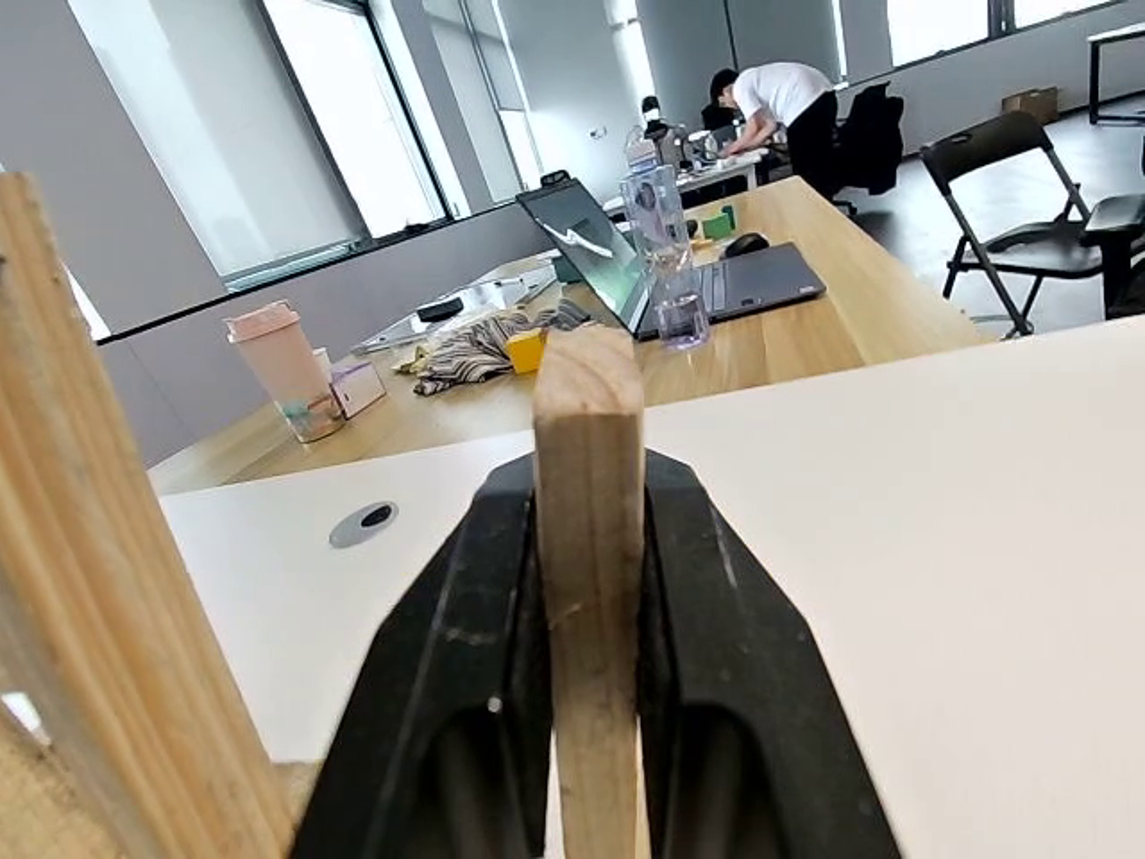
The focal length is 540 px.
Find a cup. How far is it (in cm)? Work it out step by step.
Pixel: (269, 335)
Opposite edges: (256, 310), (313, 439)
Apparent size = sqrt((313 - 256)^2 + (439 - 310)^2) = 141 px
Physical size ≈ 17.9 cm
Distance from the camera = focal length * physical size / apparent size = 540 * 17.9 / 141 = 68.6 cm
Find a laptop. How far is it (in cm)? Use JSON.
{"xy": [575, 228], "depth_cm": 79.3}
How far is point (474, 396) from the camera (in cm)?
71.0
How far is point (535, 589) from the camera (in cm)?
6.8
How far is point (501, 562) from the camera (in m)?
0.067
